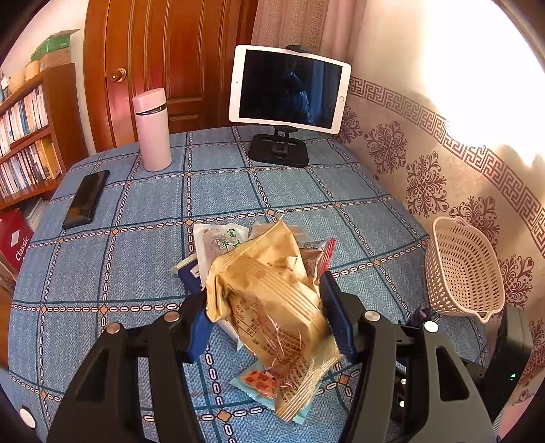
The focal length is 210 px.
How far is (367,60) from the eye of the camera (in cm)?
34.4

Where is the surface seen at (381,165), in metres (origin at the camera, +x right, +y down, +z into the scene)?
(0.287, -0.151, 0.474)

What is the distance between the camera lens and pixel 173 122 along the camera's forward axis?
0.834 meters

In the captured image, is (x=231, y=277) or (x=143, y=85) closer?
(x=231, y=277)

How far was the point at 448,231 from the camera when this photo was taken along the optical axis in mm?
258

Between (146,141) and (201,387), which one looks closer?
(201,387)

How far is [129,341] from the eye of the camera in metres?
0.061

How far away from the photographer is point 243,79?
1.096 ft

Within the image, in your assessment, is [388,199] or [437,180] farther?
[388,199]

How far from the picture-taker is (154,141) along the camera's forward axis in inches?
13.12

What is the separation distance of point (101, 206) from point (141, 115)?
0.590 ft

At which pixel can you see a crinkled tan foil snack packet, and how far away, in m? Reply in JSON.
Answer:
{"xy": [273, 300], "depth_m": 0.089}

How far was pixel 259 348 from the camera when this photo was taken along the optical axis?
97 mm

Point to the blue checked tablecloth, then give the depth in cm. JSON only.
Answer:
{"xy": [136, 266], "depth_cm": 22.9}

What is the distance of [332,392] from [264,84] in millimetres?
487

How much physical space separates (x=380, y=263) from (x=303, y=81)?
362mm

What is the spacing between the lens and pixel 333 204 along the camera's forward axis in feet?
1.191

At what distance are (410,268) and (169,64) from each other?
3.515ft

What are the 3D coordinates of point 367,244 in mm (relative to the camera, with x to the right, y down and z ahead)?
(154, 34, 306)
